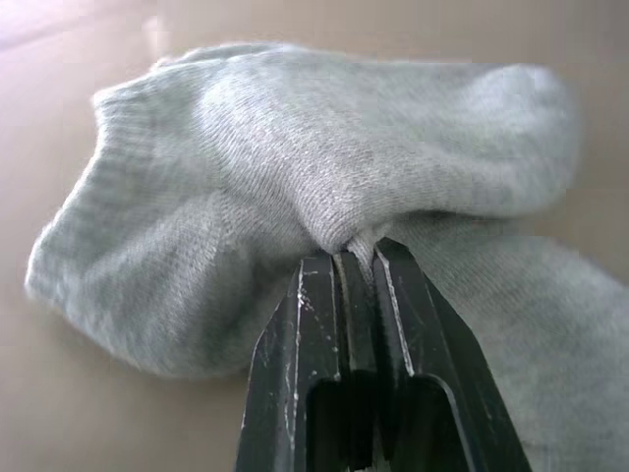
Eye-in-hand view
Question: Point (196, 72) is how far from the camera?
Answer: 0.126 m.

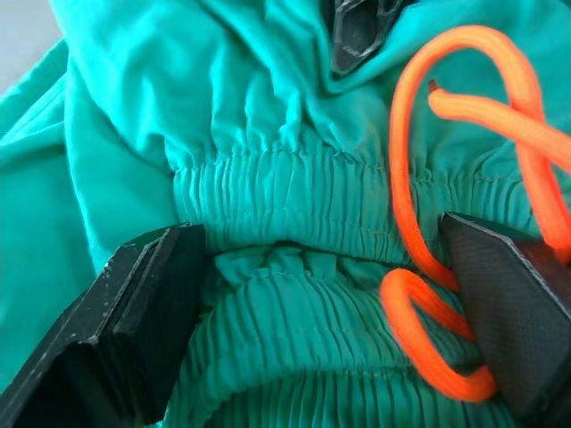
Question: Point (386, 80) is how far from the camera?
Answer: 0.095 m.

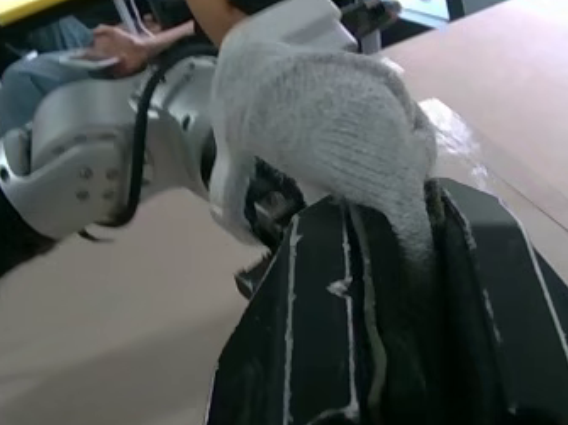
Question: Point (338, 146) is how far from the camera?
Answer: 0.087 m.

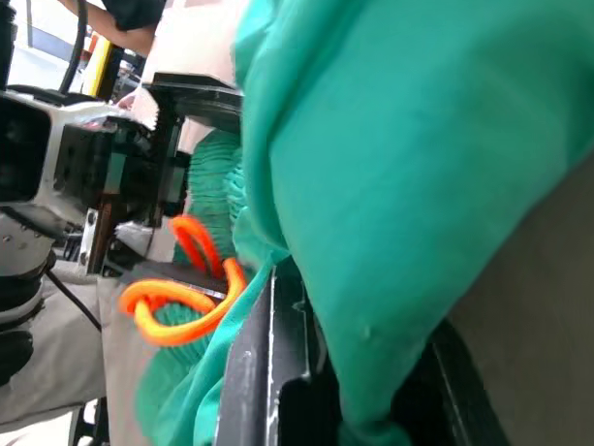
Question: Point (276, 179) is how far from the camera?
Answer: 0.069 m.

